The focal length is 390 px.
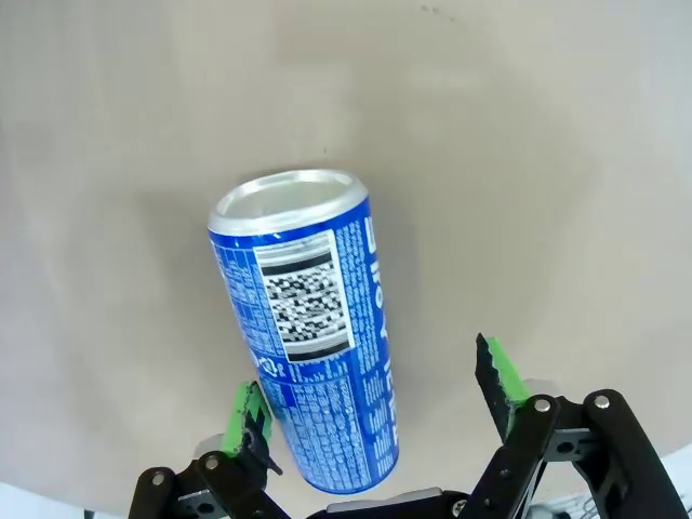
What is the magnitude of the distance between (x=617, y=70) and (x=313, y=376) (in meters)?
0.173

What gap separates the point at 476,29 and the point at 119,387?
259 mm

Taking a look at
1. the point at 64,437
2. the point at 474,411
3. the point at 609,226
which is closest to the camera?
the point at 609,226

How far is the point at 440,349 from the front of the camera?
0.605 feet

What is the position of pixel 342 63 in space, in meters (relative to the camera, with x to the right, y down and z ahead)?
(-0.002, -0.073, 0.127)

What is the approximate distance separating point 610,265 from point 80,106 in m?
0.256

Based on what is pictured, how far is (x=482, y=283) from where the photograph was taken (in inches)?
6.60

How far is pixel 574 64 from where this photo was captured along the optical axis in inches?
4.83

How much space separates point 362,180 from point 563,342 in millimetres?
137

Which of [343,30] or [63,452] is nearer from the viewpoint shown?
[343,30]

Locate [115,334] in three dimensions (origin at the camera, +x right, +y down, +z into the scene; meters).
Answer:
(-0.126, 0.037, 0.184)

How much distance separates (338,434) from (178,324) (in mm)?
96

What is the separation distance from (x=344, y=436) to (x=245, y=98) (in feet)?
0.433

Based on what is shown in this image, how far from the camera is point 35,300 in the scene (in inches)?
6.89

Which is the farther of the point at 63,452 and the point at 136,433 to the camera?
the point at 63,452

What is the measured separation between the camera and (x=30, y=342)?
190 mm

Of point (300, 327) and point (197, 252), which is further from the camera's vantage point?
point (197, 252)

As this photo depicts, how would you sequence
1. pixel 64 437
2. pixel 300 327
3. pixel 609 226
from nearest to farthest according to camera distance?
pixel 300 327
pixel 609 226
pixel 64 437

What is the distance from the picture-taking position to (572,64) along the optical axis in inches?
4.84

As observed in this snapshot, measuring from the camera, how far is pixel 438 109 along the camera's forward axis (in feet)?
0.442

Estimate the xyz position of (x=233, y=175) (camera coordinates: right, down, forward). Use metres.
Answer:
(-0.045, -0.036, 0.146)

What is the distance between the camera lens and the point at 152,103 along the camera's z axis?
13.2cm

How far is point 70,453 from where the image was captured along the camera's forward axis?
245 millimetres
